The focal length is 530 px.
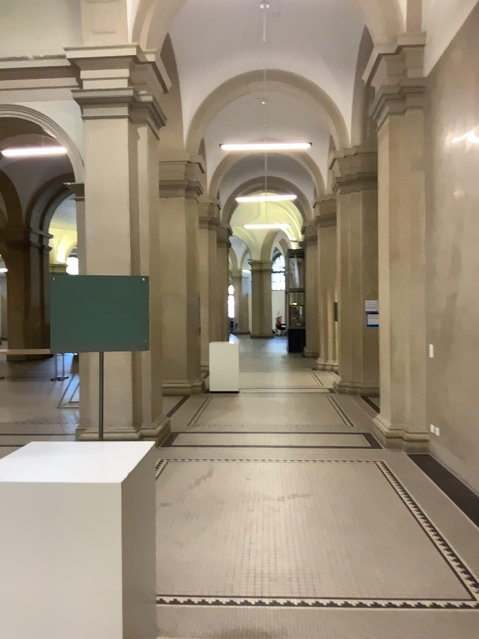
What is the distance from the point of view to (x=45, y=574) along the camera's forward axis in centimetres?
197

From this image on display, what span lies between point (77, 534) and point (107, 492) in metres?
0.19

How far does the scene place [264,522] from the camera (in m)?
4.02

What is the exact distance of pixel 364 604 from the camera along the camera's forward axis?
113 inches

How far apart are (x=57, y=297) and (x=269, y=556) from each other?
214cm

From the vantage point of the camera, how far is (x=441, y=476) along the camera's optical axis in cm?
492

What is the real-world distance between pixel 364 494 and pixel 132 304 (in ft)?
9.38

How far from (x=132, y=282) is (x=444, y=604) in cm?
241

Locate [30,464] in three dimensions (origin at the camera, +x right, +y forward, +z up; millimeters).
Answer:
(-831, 2119, -605)

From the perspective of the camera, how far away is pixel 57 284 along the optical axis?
275cm

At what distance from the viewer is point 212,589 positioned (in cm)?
306

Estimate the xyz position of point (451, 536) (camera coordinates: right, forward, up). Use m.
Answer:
(1.49, 3.71, -1.57)

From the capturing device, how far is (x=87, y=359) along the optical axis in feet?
9.09

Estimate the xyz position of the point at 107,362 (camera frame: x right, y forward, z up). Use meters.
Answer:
(-0.70, 2.82, -0.26)

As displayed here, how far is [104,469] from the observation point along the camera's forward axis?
2.08 m

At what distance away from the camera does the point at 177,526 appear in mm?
3920
